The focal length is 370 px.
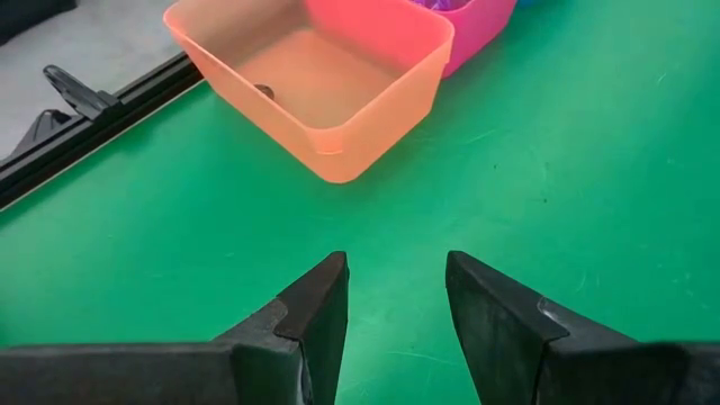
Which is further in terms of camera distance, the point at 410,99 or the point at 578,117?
the point at 578,117

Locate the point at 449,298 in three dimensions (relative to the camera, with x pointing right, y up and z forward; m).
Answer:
(0.024, -0.026, 0.102)

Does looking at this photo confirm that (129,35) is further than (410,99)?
Yes

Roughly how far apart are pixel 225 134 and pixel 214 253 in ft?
0.361

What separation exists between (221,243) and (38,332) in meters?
0.126

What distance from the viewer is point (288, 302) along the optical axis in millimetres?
73

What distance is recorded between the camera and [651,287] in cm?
21.9

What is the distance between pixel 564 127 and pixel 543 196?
0.227 ft

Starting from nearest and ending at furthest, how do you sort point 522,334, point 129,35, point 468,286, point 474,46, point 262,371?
point 262,371, point 522,334, point 468,286, point 474,46, point 129,35

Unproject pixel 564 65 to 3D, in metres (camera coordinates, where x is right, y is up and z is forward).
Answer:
(0.178, 0.123, 0.319)

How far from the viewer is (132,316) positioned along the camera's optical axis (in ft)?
0.773

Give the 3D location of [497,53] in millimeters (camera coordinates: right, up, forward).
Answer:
(124, 140, 333)

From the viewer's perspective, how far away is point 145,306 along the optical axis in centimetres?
23.8

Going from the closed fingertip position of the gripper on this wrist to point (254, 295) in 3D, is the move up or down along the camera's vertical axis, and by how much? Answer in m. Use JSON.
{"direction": "down", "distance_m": 0.039}

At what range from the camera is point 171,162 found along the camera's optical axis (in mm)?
298

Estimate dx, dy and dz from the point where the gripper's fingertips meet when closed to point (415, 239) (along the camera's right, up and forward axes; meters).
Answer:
(0.025, -0.004, 0.138)

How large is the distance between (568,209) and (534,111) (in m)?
0.091

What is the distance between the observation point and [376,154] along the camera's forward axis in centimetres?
27.3

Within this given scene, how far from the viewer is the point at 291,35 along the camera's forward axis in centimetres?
36.6

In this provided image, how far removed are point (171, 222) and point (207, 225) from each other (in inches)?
1.14

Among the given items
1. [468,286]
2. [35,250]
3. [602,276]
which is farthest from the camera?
[35,250]

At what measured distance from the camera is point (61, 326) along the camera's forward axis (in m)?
0.236

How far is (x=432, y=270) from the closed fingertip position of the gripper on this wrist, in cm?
13.3

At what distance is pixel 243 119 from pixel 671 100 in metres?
0.354

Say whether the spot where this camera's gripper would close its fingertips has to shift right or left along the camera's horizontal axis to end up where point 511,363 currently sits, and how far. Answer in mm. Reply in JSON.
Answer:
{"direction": "right", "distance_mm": 18}

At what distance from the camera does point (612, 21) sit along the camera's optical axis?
344 mm

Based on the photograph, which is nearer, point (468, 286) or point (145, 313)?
point (468, 286)
